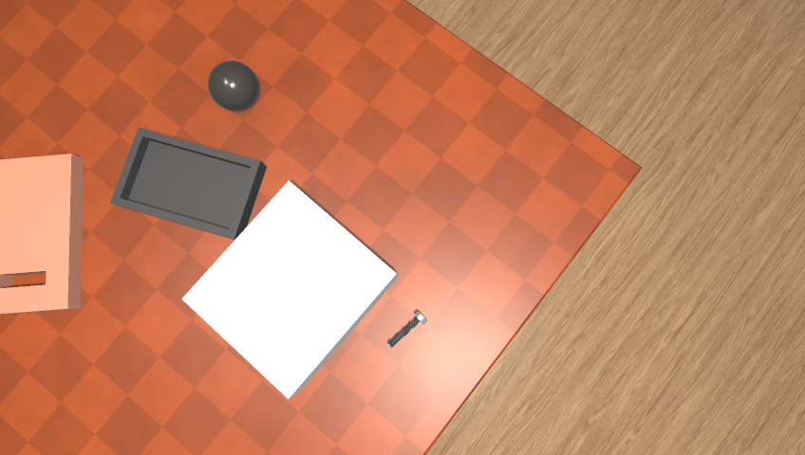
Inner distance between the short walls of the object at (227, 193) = 9.4 cm
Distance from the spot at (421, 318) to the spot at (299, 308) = 9.3 cm
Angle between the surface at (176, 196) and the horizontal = 0°
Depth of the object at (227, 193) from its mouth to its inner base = 1.1 cm
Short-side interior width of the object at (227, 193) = 5.3 cm
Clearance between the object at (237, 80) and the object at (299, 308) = 8.0 cm
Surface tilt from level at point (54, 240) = 0°
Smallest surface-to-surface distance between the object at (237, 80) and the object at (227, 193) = 3.4 cm
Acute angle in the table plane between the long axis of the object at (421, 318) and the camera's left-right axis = 41°
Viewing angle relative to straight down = 9°
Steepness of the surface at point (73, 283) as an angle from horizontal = 90°
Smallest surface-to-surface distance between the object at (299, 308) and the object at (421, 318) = 2.7 cm
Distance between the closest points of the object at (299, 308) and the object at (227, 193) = 0.9 cm
